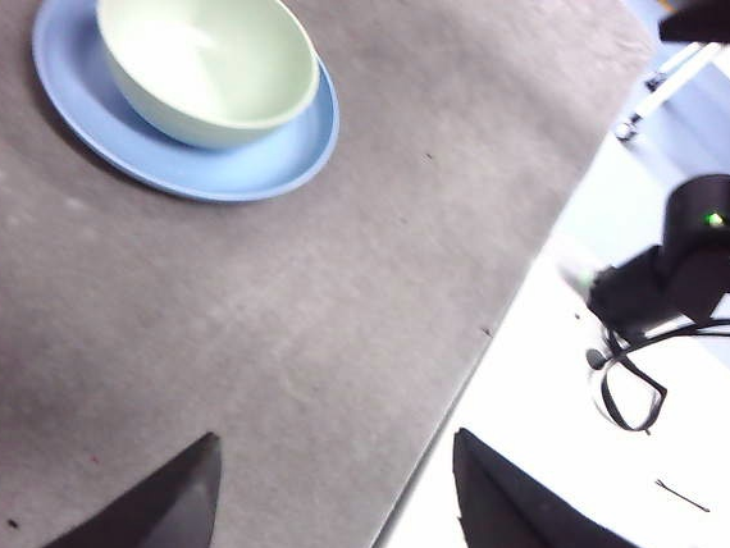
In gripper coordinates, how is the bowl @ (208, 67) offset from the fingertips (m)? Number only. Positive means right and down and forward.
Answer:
(-0.096, -0.087, 0.352)
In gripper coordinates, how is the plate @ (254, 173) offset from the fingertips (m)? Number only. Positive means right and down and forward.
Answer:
(-0.059, -0.018, 0.300)
